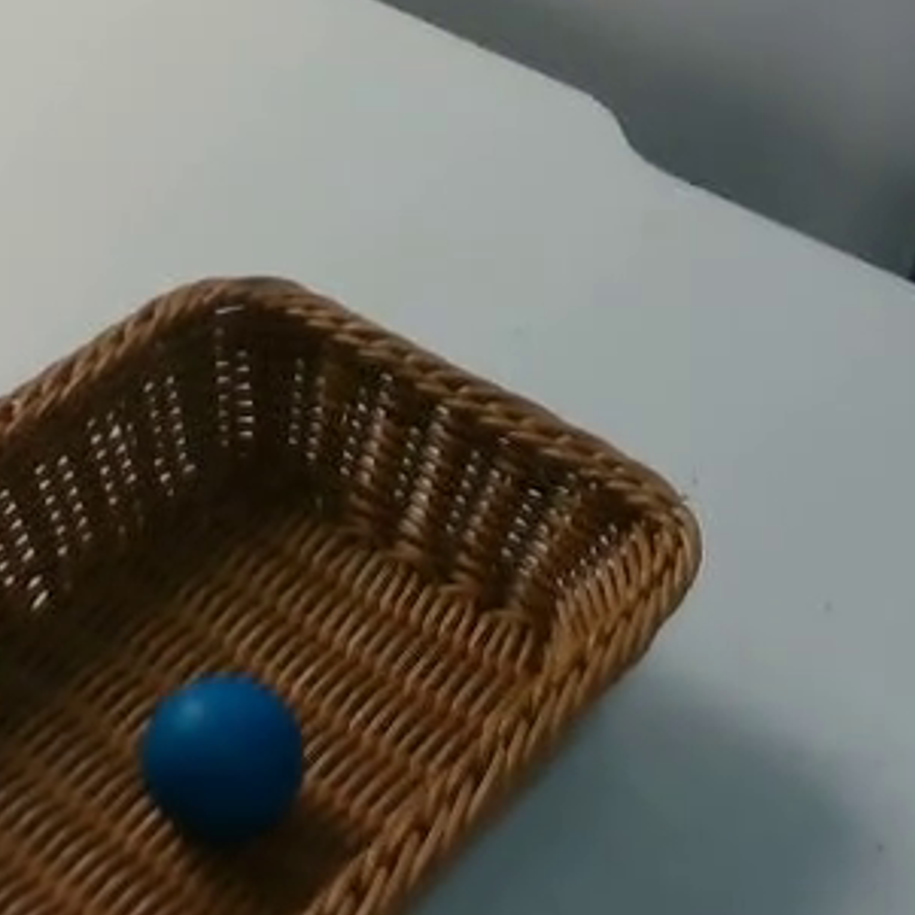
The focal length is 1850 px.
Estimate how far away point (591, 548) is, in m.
0.56
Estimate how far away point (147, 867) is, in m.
0.51
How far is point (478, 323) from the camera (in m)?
0.70
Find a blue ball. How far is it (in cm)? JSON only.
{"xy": [223, 737], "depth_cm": 48.8}
